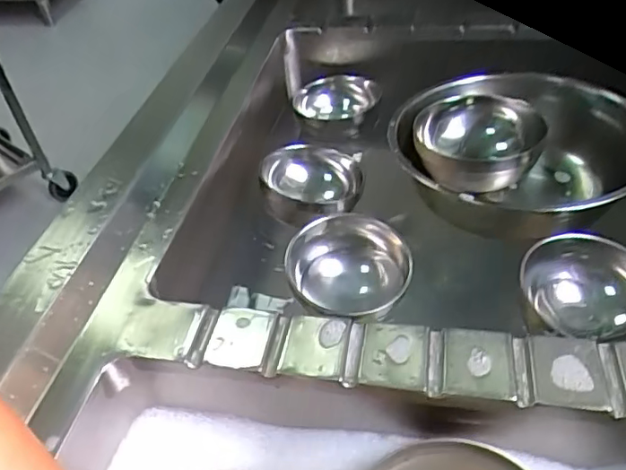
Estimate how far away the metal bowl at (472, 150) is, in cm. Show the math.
Edges: (412, 136), (546, 136)
Physical size ≈ 16.3 cm
Size in the image = 546 − 412 = 134 px
Focal length ≈ 560 px
Depth = focal length × physical size / size in the image = 560 × 16.3 / 134 = 68.1 cm
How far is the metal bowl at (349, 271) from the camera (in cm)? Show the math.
Edges: (284, 265), (413, 265)
Physical size ≈ 12.8 cm
Size in the image = 413 − 284 = 129 px
Depth = focal length × physical size / size in the image = 560 × 12.8 / 129 = 55.6 cm
